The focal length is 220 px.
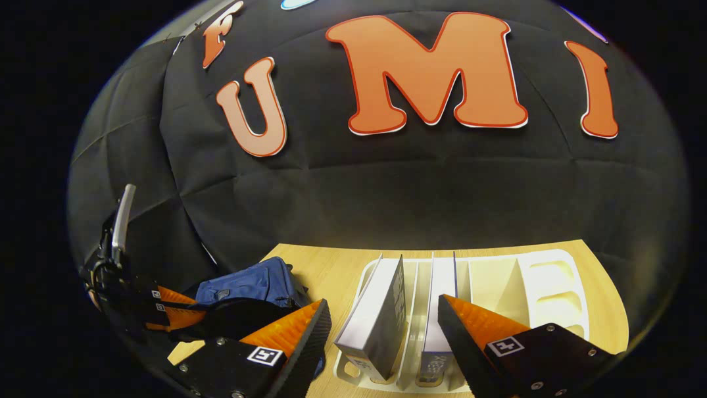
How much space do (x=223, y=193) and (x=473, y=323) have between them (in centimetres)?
78.0

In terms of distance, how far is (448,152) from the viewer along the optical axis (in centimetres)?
36.0

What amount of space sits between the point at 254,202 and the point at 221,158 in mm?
214

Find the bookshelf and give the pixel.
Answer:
(547, 283)

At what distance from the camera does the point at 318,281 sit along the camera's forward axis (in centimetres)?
55.5

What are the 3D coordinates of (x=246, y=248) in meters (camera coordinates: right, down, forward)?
(-0.434, 0.219, 0.743)

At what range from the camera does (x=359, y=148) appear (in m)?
0.424

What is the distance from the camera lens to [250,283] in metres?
0.413

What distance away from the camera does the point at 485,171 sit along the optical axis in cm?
34.9

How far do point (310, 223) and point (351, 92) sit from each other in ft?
1.396

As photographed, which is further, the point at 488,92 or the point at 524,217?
the point at 524,217

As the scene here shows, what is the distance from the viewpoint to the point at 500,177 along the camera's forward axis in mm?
342

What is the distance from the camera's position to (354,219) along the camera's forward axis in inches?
21.93

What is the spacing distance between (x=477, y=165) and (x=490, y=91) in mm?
168

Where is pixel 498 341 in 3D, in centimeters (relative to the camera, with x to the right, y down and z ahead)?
(6.5, 7.4, 5.6)

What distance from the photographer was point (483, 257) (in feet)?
0.788

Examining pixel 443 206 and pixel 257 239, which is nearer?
pixel 443 206

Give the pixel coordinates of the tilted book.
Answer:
(376, 320)

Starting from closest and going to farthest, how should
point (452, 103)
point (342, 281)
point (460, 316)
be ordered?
1. point (460, 316)
2. point (452, 103)
3. point (342, 281)
